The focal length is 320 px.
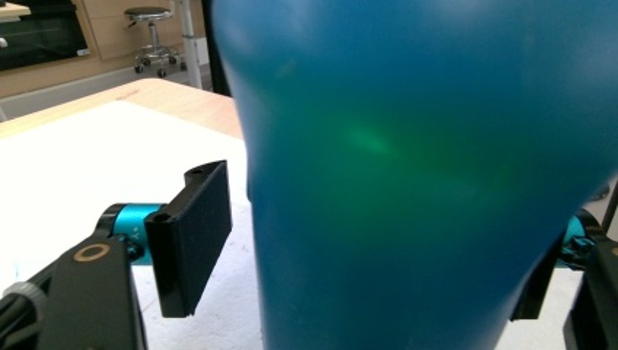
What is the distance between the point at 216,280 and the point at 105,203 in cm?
11.8

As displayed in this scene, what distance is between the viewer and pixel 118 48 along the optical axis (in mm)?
2349

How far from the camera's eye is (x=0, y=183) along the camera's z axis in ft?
0.820

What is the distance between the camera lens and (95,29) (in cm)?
218.5

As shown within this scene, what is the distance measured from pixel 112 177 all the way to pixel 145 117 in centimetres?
12.0

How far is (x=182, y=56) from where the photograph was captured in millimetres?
2667

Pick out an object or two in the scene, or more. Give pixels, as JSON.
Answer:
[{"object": "close blue bottle", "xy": [437, 175]}]

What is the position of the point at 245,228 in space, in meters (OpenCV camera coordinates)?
(-0.045, 0.038, 0.225)

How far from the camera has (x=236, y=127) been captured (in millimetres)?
367

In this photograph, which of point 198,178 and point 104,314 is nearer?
point 104,314

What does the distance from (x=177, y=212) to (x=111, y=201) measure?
19.9 cm

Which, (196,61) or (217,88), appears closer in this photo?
(217,88)

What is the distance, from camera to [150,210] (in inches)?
3.36

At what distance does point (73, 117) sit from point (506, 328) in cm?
43.9

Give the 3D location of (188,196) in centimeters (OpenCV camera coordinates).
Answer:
(-3.4, 0.6, 8.8)

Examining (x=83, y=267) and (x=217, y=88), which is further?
(x=217, y=88)

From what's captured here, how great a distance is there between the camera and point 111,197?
9.61 inches

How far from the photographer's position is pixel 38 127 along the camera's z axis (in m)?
0.326
